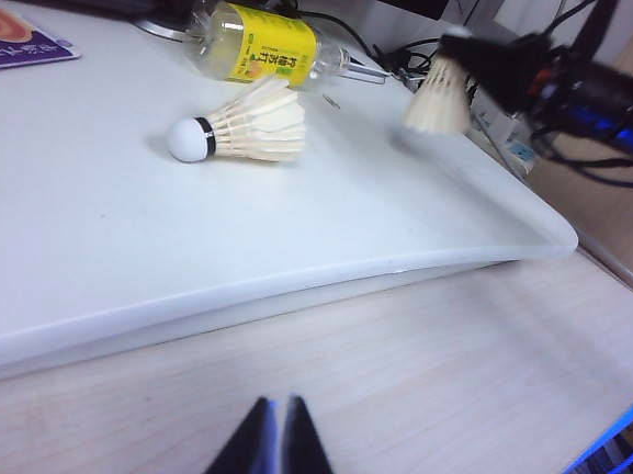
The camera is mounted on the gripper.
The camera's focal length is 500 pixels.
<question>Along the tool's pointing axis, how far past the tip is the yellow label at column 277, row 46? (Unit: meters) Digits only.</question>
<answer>0.402</answer>
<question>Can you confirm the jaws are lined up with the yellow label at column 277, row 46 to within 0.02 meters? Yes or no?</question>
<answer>no</answer>
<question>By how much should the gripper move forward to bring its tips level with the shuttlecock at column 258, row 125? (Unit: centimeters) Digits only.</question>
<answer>24.9</answer>
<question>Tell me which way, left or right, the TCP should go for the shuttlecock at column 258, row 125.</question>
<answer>left</answer>
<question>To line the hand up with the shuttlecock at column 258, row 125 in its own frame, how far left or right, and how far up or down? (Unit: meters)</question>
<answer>left: 0.042; down: 0.030</answer>
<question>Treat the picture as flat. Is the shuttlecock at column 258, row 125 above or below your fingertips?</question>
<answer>above</answer>
